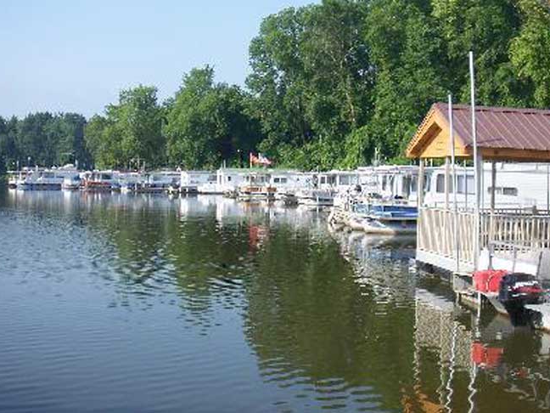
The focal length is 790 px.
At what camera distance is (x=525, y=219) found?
21111mm

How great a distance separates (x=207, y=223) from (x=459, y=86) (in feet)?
106

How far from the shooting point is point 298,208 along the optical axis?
228 ft

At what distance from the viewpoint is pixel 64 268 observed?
89.9 ft

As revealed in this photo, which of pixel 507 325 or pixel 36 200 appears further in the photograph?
pixel 36 200

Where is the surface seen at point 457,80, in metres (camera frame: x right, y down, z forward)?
(16.21, -11.22, 70.23)

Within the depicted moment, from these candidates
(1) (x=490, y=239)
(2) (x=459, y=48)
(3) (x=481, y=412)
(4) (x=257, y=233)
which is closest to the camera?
(3) (x=481, y=412)

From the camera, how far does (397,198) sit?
49.6 meters

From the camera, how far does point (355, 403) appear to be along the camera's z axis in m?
12.1

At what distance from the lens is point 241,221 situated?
2019 inches

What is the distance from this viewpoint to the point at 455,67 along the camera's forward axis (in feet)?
232

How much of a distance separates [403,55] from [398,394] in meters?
66.4

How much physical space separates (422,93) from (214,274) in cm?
4777

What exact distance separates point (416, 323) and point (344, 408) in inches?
258

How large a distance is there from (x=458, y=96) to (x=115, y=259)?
46622 mm

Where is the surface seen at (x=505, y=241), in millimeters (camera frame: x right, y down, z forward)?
(5661, 866, 19352)

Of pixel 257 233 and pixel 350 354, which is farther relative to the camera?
pixel 257 233

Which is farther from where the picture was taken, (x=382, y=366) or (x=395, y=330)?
(x=395, y=330)

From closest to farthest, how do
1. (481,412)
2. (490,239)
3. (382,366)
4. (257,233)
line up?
(481,412), (382,366), (490,239), (257,233)

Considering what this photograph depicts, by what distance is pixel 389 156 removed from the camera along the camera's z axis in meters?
77.4

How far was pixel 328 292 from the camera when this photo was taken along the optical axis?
2224cm

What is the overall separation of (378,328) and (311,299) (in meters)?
3.90

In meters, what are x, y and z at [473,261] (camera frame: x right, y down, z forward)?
(5.12, 1.42, 20.38)
